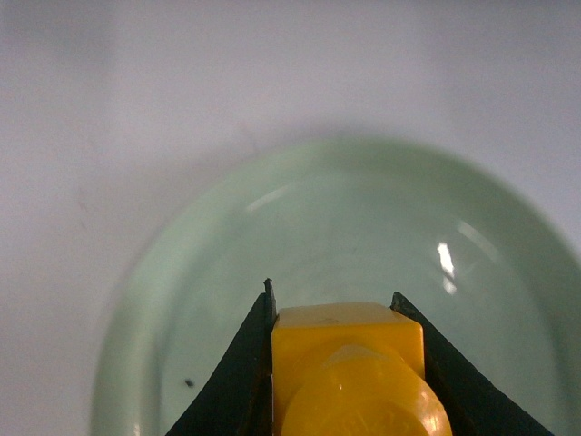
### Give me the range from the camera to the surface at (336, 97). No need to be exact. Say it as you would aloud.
one hundred sixty-nine millimetres

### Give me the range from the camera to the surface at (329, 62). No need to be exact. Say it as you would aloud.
one hundred seventy-three millimetres

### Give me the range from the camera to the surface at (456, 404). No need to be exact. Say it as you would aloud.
sixty-six millimetres

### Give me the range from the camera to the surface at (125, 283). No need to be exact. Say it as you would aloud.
one hundred forty-three millimetres

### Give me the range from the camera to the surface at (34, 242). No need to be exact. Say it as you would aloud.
one hundred forty-five millimetres

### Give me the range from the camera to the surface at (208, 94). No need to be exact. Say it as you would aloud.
one hundred sixty-four millimetres

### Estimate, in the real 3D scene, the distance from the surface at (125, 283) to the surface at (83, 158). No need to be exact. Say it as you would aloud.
fifty-seven millimetres

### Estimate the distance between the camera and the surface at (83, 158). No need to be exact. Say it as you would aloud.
one hundred fifty-four millimetres

